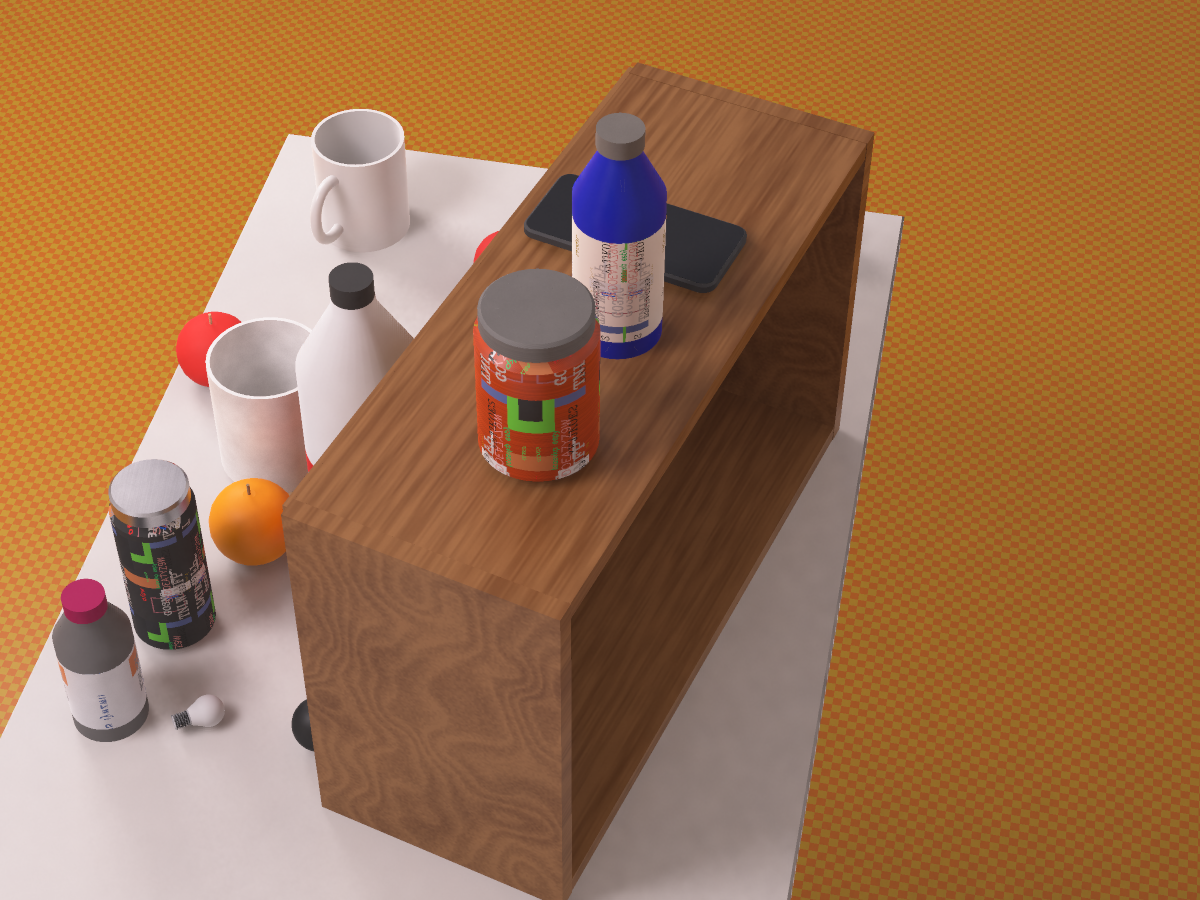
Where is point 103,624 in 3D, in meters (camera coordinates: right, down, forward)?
(-0.342, 0.120, 1.561)

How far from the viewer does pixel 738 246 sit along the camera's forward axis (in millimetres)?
1535

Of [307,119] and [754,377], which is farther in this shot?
[307,119]

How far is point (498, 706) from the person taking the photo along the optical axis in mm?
1405

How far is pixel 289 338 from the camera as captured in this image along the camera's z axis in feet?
5.88

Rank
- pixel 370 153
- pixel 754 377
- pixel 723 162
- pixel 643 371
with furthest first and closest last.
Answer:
pixel 370 153 > pixel 754 377 > pixel 723 162 > pixel 643 371

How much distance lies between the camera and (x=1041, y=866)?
2.28 m

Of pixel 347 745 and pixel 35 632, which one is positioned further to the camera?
pixel 35 632

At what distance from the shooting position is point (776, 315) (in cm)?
177.8

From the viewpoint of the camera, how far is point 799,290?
1.75 metres

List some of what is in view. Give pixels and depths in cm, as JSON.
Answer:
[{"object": "bottle", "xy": [99, 664], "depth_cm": 156.7}]

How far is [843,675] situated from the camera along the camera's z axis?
245.1cm

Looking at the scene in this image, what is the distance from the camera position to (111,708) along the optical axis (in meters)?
1.60

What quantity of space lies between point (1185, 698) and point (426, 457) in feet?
4.23

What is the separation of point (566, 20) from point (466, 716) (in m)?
2.01

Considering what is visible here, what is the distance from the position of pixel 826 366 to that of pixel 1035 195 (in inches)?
51.78

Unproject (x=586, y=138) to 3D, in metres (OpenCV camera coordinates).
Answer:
(-0.010, -0.223, 1.626)

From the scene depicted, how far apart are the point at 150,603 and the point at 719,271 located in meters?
0.48
